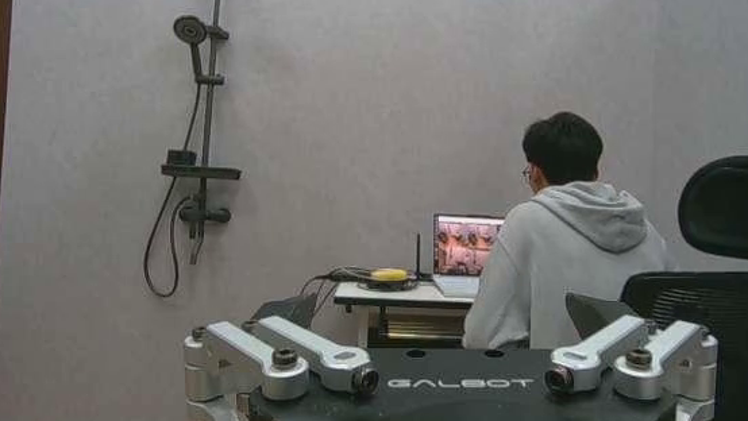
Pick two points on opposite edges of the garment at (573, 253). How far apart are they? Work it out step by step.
Real size ≈ 46.9 cm
Endpoints: (465, 335), (641, 202)
Apparent size = sqrt((641 - 465)^2 + (335 - 202)^2) = 221 px
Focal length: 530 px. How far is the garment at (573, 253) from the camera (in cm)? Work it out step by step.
Depth = focal length * real size / apparent size = 530 * 46.9 / 221 = 112.5 cm
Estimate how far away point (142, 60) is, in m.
2.027
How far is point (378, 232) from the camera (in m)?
2.045
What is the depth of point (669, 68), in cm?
201.1
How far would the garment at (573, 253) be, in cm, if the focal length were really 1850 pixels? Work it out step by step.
Depth = focal length * real size / apparent size = 1850 * 46.9 / 221 = 392.6 cm
